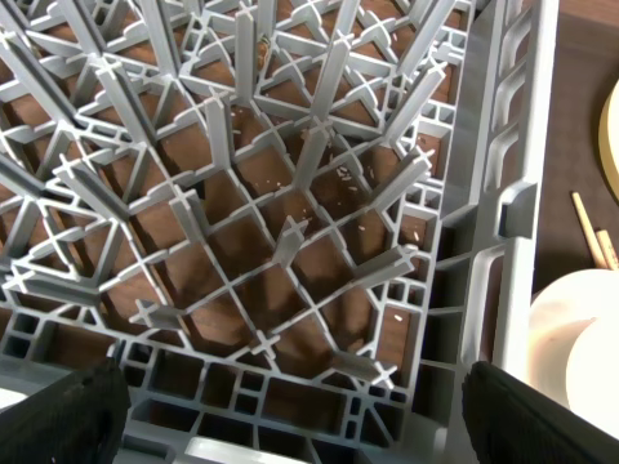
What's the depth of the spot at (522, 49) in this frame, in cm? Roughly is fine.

27 cm

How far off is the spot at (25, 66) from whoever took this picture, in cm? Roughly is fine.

20 cm

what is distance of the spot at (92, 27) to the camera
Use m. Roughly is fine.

0.26 m

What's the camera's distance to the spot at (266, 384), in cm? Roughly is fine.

25 cm

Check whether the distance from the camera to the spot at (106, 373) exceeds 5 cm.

Yes

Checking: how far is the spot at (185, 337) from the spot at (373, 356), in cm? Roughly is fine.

12 cm

